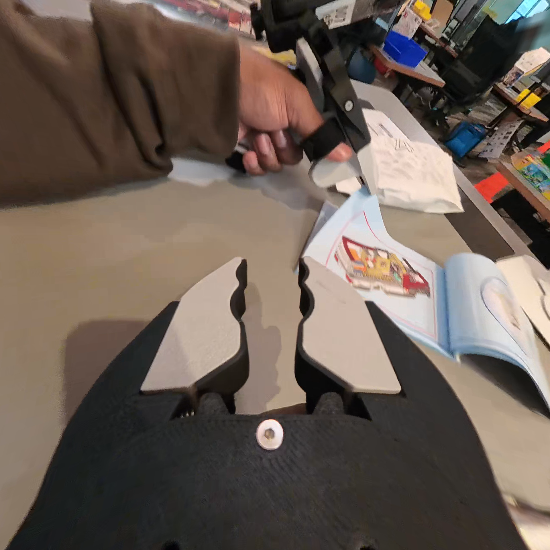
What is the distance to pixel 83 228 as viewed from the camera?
18.4cm

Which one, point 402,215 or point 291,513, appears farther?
point 402,215

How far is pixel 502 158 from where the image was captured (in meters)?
3.792

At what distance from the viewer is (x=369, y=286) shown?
0.253m

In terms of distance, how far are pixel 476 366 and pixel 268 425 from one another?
1.008 feet

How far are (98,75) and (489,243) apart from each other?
1.835 ft

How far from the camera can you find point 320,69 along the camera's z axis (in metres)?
0.181

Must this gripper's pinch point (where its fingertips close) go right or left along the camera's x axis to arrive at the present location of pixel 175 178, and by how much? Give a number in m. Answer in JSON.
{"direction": "left", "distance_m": 0.102}

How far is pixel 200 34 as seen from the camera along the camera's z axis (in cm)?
16.1

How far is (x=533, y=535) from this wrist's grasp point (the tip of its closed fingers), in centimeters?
30.2

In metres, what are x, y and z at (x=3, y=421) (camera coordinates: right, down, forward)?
(-0.143, 0.077, 0.121)

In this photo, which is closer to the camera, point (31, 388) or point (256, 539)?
point (256, 539)

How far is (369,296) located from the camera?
9.64 inches

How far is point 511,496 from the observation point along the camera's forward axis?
194mm

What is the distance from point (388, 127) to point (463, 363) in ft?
1.594

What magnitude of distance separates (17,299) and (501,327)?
38.9 cm

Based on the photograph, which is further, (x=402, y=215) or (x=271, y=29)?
(x=402, y=215)

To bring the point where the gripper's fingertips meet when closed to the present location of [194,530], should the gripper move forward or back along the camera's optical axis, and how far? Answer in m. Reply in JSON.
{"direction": "back", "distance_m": 0.107}

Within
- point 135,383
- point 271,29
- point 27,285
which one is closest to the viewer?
point 135,383

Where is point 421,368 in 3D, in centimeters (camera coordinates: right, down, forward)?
(4.3, 2.7, 6.8)

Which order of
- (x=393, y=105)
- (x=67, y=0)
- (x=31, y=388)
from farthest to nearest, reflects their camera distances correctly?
(x=393, y=105) > (x=67, y=0) > (x=31, y=388)

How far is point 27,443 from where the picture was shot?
120 mm

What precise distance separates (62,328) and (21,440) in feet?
0.193

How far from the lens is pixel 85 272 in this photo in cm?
16.9

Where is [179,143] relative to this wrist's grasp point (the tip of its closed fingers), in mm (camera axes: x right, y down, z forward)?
(-79, -103, 49)

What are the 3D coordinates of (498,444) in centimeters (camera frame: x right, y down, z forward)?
(20.7, 15.8, 21.4)
